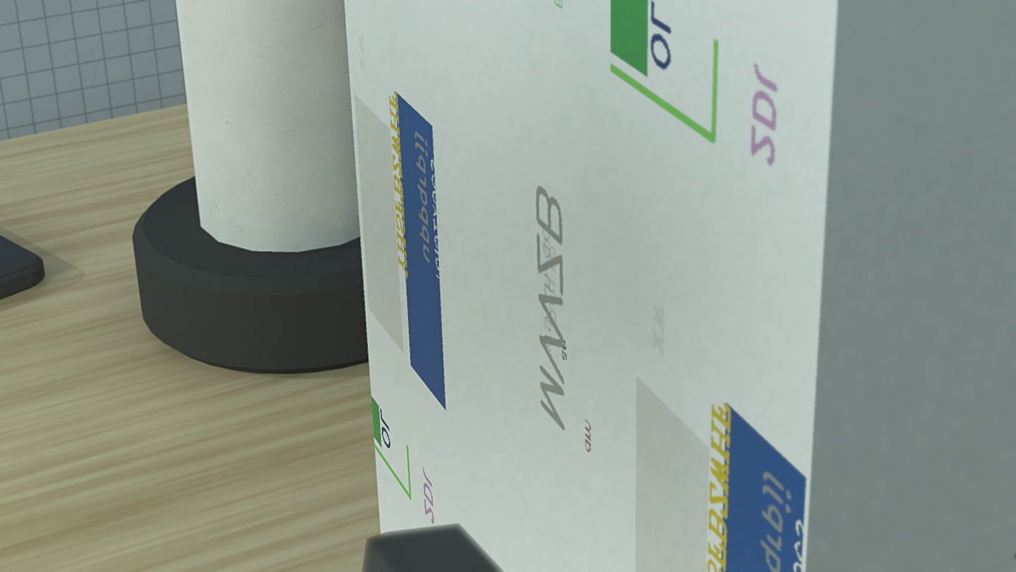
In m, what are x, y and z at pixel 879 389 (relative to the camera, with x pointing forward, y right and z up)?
(0.231, 0.047, -0.013)

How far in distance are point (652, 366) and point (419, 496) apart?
143mm

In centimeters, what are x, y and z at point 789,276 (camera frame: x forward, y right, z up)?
(22.8, 3.5, 0.1)

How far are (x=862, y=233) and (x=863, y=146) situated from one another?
0.011 metres

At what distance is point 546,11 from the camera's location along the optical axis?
28.4cm

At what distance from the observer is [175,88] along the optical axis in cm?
106.3

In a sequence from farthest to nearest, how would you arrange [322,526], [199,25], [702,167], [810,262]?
1. [199,25]
2. [322,526]
3. [702,167]
4. [810,262]

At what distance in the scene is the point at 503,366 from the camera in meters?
0.336

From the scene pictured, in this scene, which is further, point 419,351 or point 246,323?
point 246,323

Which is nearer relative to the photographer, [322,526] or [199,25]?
[322,526]

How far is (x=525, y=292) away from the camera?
1.041ft

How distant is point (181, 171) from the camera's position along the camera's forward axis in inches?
29.76

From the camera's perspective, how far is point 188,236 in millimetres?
615

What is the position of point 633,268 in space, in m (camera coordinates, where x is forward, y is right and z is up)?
(0.272, 0.019, 0.003)

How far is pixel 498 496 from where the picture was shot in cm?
35.3

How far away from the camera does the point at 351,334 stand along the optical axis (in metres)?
0.594

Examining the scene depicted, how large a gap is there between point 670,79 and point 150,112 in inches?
23.65

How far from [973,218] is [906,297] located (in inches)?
0.50

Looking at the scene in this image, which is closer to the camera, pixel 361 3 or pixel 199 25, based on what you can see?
pixel 361 3

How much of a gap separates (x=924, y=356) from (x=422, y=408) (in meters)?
0.174

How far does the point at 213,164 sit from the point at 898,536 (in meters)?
0.390

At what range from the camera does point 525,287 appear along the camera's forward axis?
1.039ft

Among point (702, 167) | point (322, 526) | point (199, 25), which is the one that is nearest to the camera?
point (702, 167)
